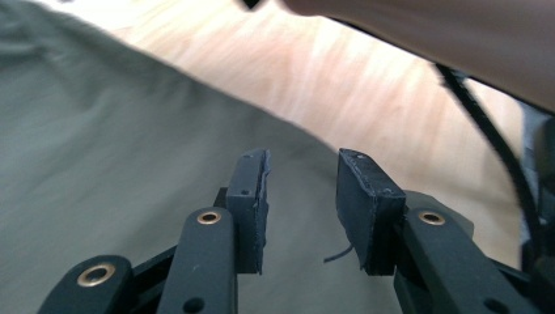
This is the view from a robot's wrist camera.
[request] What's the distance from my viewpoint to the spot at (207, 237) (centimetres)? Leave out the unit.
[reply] 6.3
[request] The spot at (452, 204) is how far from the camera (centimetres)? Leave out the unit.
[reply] 23.3
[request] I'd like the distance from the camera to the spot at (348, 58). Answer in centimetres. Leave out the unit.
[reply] 32.2
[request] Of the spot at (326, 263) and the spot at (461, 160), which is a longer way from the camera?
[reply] spot at (461, 160)
